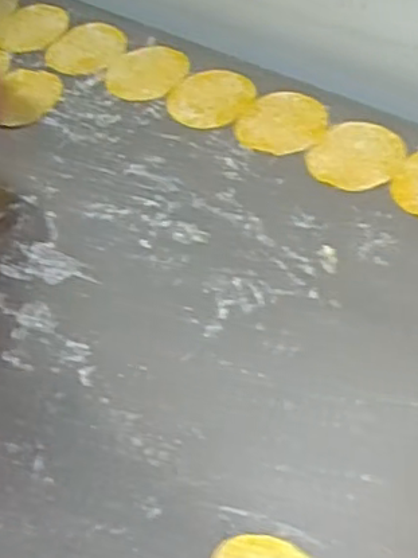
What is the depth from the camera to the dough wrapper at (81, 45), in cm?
87.7
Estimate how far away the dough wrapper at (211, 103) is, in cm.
80.5
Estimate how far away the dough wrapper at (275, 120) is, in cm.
76.8
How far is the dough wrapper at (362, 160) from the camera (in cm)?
73.0
